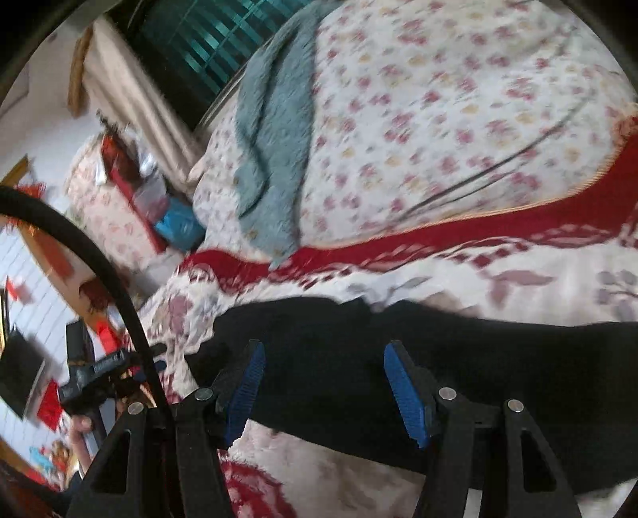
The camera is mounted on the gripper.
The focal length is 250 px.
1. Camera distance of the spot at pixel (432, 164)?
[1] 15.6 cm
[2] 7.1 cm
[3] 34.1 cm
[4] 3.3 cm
3
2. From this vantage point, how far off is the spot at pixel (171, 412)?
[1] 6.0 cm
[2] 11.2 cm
1
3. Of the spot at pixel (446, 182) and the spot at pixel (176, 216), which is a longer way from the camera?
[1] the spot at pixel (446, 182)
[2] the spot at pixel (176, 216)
2
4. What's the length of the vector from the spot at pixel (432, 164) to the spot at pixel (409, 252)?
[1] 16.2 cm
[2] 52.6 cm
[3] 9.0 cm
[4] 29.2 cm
1
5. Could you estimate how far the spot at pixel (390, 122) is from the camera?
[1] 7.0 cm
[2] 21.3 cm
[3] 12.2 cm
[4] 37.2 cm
4
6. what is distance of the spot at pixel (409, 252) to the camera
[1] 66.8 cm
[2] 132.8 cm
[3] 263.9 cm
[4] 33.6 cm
4
